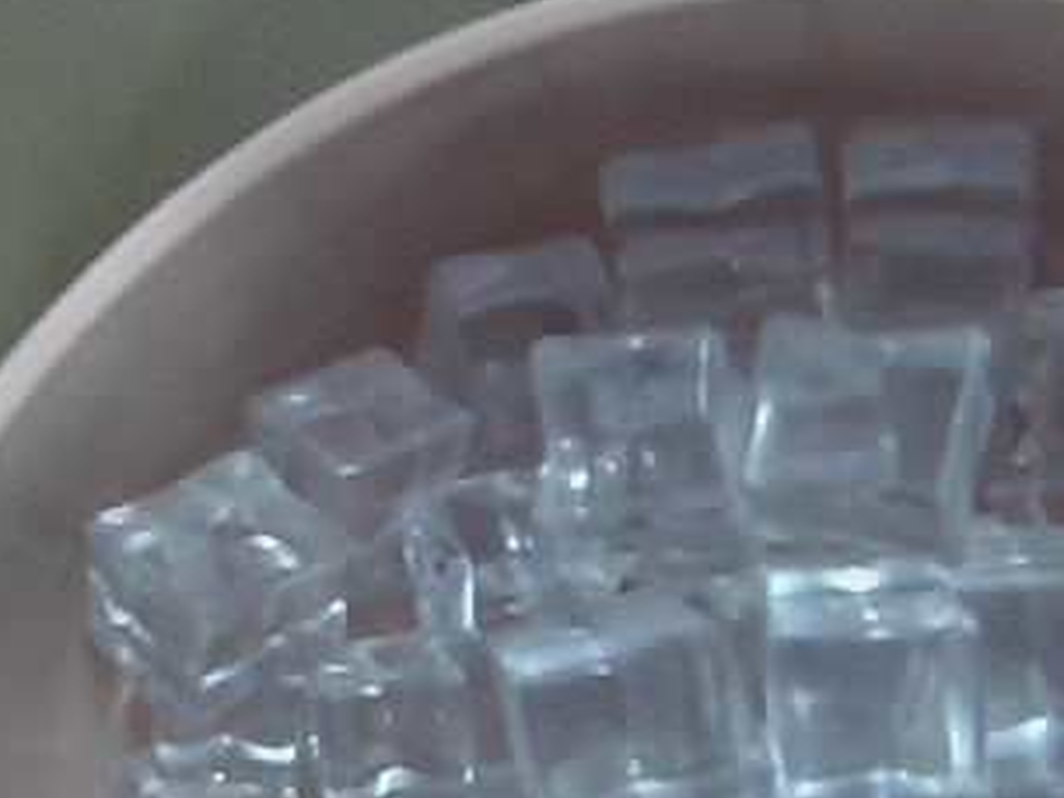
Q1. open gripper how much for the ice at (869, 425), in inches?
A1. About 1 inch.

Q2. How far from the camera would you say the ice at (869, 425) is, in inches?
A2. About 7 inches.

